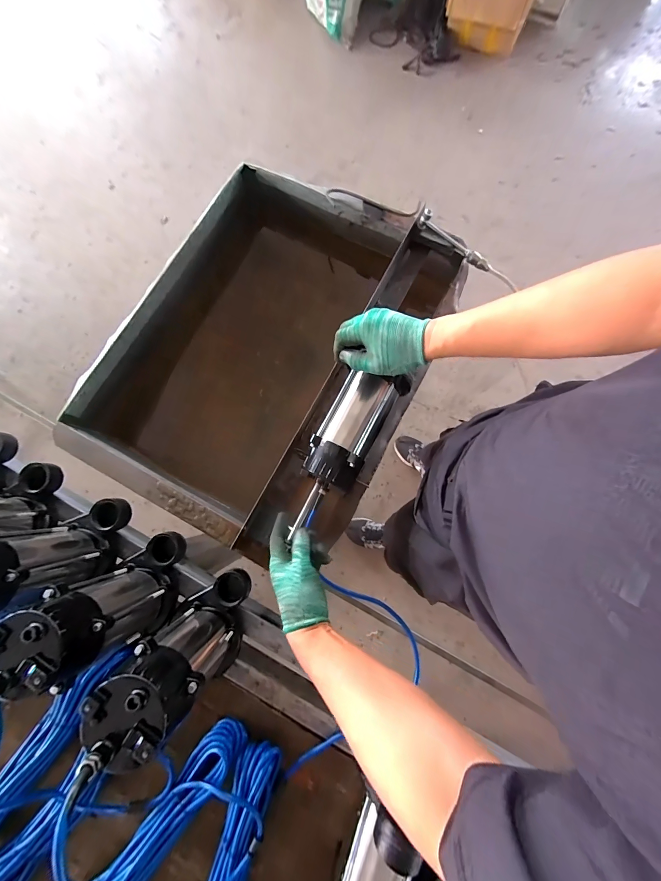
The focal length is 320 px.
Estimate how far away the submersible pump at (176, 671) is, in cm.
43.4
